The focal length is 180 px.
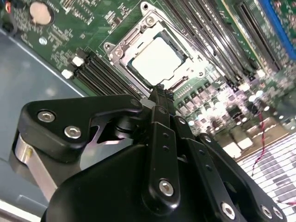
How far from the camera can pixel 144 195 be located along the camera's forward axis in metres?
0.062

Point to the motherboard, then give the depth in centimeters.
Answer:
(87, 28), 18.9 centimeters

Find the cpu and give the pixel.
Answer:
(158,60)

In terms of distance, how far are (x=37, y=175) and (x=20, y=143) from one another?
1.5cm

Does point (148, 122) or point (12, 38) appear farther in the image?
point (12, 38)

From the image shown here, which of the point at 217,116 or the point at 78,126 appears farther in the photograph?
the point at 217,116

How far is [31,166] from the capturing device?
7.3 centimetres

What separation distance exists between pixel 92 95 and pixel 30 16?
0.335 ft

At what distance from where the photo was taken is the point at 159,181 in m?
0.064

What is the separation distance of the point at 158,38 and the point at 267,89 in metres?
0.149

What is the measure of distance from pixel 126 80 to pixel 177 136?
5.04 inches

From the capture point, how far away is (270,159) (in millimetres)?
240

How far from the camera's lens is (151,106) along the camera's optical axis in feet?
0.424

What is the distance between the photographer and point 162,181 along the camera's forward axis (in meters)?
0.064

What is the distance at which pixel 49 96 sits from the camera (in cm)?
18.3

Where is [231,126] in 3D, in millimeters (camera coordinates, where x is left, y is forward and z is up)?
(-117, 252, -23)

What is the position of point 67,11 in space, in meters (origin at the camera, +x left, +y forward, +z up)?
(0.080, 0.181, 0.098)

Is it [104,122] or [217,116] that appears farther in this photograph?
[217,116]

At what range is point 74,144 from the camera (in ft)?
0.222
